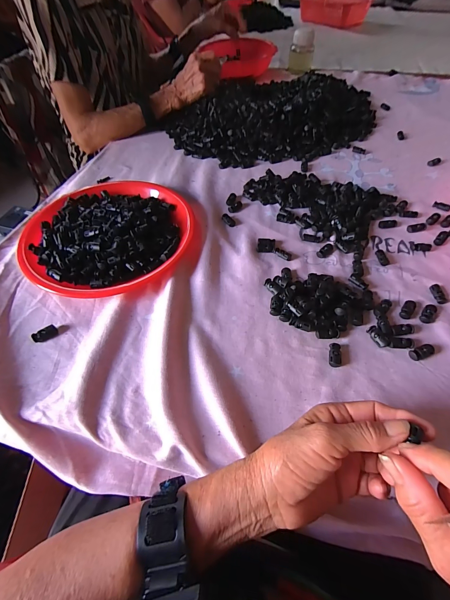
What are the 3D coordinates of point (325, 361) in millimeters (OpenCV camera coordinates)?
(118, 73, 323)

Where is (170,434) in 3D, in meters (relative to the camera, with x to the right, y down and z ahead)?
(-0.054, 0.133, 0.272)

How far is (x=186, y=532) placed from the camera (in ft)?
0.646

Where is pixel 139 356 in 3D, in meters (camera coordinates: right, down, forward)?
(-0.103, 0.069, 0.331)

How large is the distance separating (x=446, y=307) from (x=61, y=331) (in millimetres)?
502

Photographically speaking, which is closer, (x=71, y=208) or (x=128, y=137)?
(x=71, y=208)

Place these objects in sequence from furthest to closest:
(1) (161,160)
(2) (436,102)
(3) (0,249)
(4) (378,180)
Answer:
(2) (436,102) > (1) (161,160) > (4) (378,180) > (3) (0,249)

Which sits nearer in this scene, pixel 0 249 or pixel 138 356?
pixel 138 356

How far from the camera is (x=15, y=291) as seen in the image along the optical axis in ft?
1.250

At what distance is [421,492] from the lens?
0.552 feet

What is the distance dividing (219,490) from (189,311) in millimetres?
209

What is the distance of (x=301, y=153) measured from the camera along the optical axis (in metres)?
0.582

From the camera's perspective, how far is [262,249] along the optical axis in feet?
1.383

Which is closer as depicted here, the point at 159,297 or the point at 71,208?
the point at 159,297

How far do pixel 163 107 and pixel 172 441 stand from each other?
686 millimetres

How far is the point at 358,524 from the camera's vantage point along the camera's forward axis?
25.0cm

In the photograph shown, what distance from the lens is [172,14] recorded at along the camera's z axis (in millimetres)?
1063

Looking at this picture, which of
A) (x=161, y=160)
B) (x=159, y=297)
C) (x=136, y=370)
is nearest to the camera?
(x=136, y=370)

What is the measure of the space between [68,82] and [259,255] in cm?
55.0

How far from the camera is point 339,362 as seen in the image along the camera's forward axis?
31.7 cm

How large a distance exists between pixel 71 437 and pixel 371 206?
1.814 ft

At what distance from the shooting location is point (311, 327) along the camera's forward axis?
342mm

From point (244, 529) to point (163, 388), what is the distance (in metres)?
0.142
